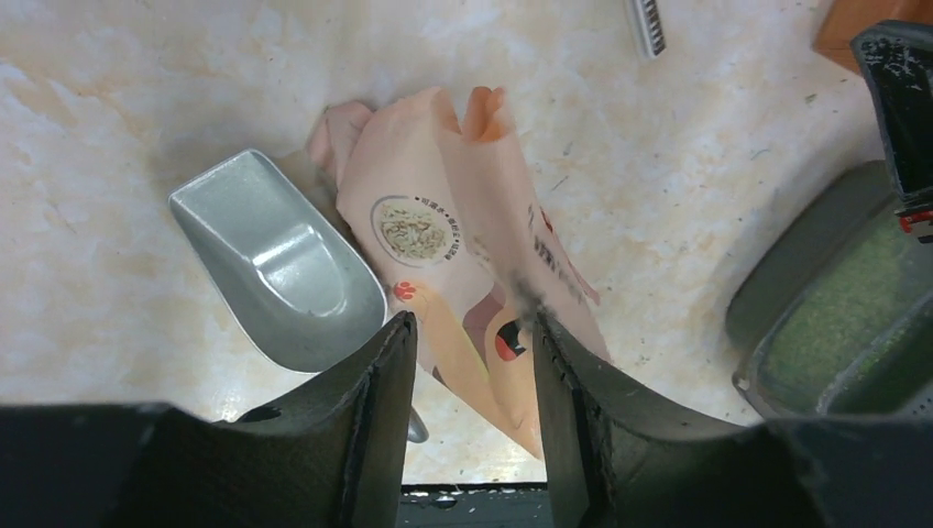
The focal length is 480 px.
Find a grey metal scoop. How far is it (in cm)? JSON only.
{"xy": [293, 277], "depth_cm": 30.6}
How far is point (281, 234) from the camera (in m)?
0.289
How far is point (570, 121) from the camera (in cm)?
32.9
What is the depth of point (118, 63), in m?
0.233
